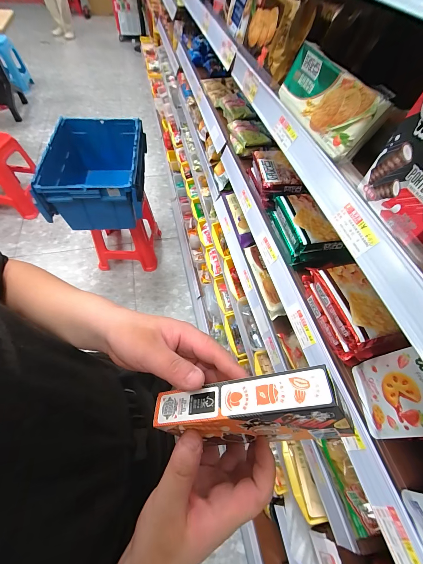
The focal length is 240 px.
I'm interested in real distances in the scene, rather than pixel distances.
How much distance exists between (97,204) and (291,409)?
1.212 m

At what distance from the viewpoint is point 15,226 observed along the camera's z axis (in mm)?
1956

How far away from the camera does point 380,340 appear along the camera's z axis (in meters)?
0.340

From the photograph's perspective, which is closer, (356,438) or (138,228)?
(356,438)

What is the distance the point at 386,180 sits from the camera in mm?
260

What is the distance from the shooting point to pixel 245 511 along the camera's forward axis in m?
0.203

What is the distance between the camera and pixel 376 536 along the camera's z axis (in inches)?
15.06

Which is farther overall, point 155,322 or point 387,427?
point 387,427

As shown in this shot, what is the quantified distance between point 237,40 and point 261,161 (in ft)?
1.010

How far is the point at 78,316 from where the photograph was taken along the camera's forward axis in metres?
0.277

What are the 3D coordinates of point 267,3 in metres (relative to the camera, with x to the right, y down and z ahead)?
(0.102, -0.503, 0.441)

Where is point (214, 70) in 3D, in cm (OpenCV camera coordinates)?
(1.2, -84.6, 97.3)

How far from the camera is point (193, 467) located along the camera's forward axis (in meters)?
0.206

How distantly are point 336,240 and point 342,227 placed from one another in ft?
0.446

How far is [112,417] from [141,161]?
126.2 cm

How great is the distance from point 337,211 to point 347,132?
0.323 ft

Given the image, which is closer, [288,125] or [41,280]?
[41,280]

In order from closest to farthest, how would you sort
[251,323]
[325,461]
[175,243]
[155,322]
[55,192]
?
[155,322] → [325,461] → [251,323] → [55,192] → [175,243]

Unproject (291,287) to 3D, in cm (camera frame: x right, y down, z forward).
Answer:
(15.4, 1.1, 46.8)

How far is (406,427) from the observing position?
0.289 meters

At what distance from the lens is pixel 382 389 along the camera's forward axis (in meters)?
0.324

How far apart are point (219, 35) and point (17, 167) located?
2176 millimetres

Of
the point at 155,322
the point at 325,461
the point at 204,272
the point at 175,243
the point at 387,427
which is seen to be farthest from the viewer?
the point at 175,243
